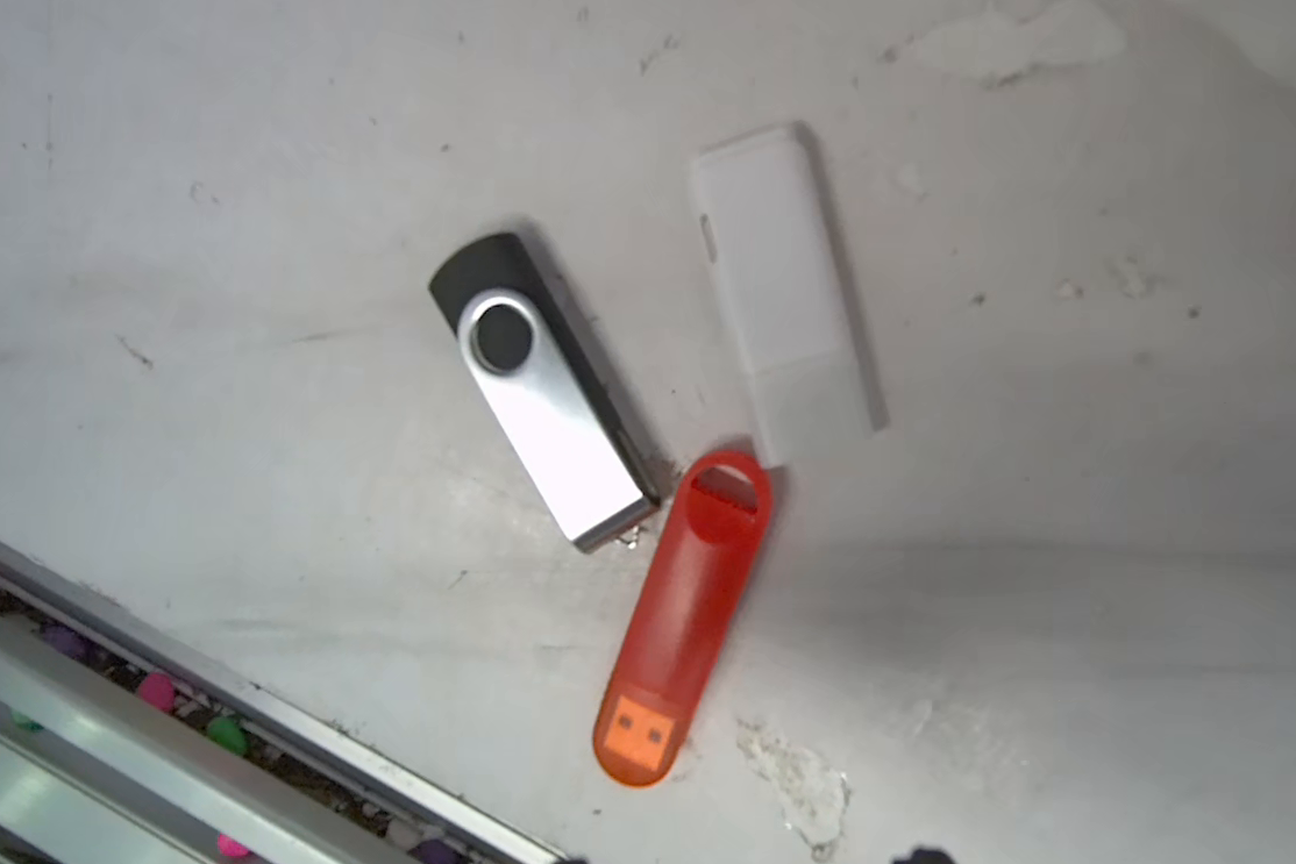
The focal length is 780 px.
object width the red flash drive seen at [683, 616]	17 mm
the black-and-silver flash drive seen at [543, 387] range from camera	138 mm
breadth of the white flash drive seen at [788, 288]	23 mm
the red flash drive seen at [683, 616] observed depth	142 mm
